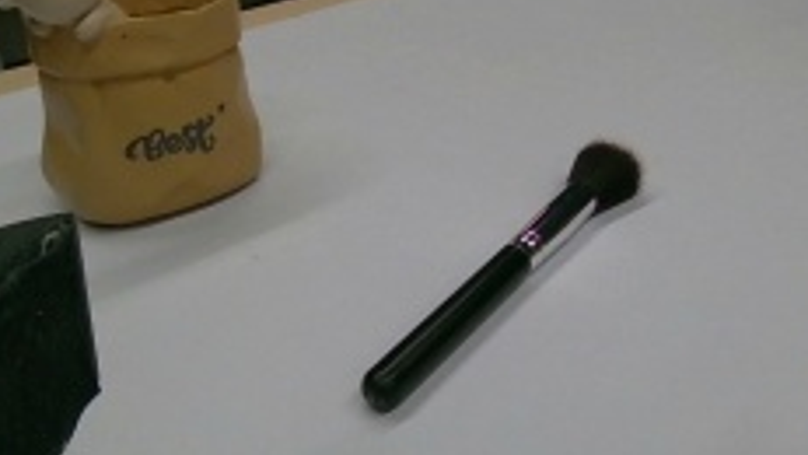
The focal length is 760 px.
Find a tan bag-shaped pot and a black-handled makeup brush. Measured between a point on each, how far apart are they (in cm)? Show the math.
Tan bag-shaped pot: at (145, 92), depth ≈ 26.2 cm
Black-handled makeup brush: at (494, 278), depth ≈ 23.5 cm
Gap in the image plane ≈ 13.3 cm
Depth gap = 26.2 − 23.5 = 2.7 cm
Distance = √(gap in the image plane² + depth gap²) = √(13.3² + 2.7²) = 13.6 cm
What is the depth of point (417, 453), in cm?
18.9
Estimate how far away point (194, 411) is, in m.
0.203
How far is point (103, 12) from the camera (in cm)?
24.8
